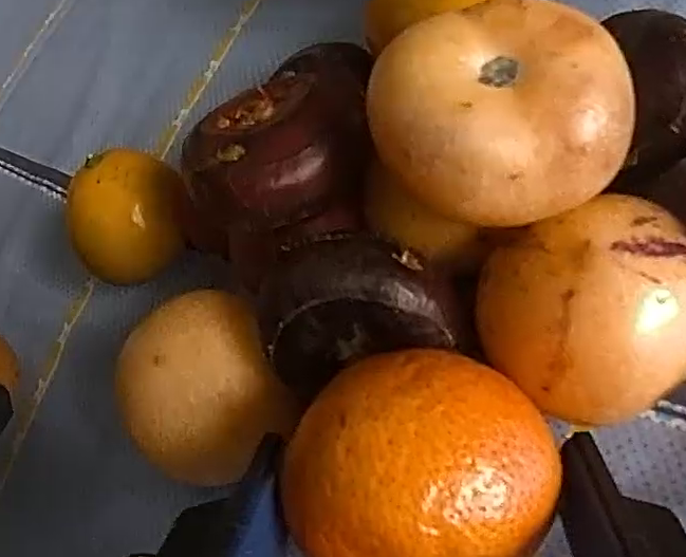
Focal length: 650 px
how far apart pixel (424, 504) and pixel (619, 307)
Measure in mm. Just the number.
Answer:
43
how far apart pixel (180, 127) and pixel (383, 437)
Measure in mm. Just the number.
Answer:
153
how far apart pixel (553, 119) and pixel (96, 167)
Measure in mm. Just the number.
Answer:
124
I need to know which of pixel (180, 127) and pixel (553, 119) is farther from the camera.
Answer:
pixel (180, 127)
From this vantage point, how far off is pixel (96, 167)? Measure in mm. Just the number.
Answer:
167
